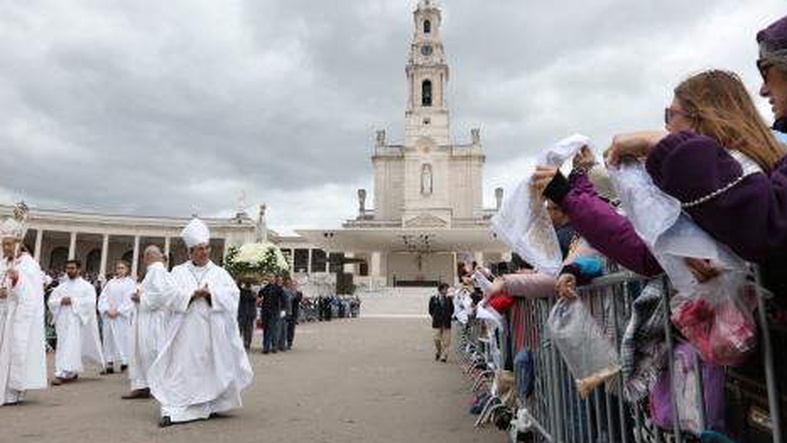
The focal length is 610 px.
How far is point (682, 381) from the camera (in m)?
1.905
